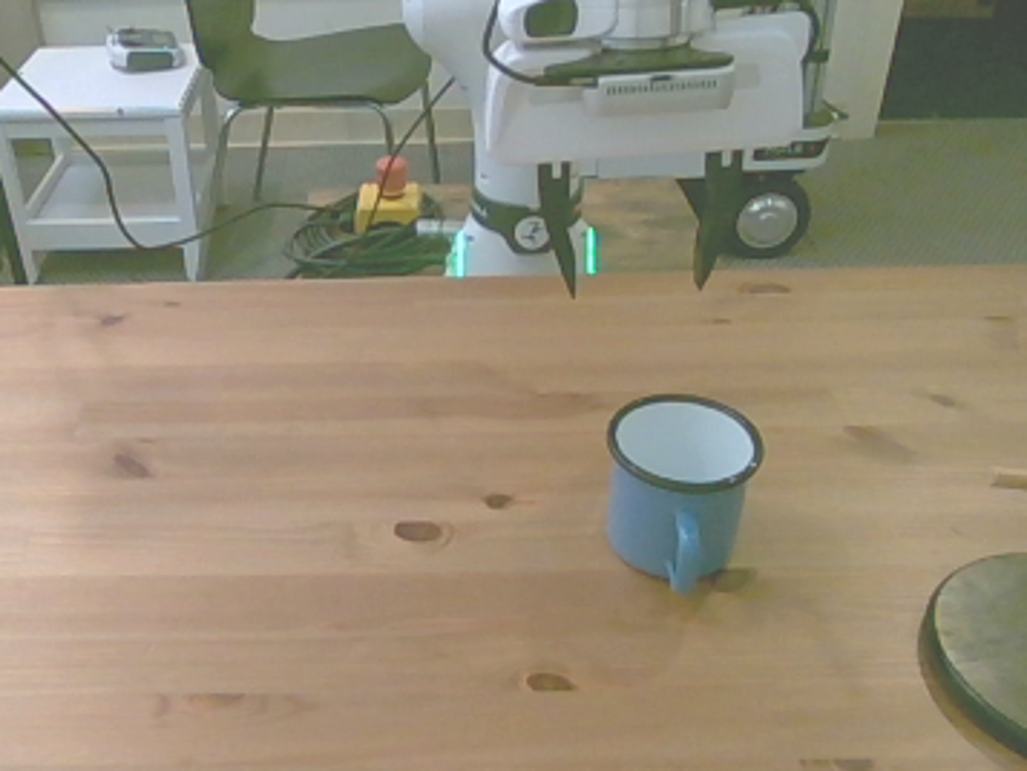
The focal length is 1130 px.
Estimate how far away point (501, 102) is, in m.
0.698
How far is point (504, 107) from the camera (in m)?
0.702
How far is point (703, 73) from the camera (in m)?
0.693
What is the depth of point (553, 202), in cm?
73.9
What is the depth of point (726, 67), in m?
0.690
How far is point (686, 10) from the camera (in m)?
0.652
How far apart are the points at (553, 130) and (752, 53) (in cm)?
12.6
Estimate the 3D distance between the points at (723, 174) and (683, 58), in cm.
8.6
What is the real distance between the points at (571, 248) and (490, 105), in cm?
11.6
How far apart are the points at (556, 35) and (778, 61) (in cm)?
13.9
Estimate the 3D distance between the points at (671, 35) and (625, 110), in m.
0.058
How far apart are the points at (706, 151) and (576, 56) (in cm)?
11.1
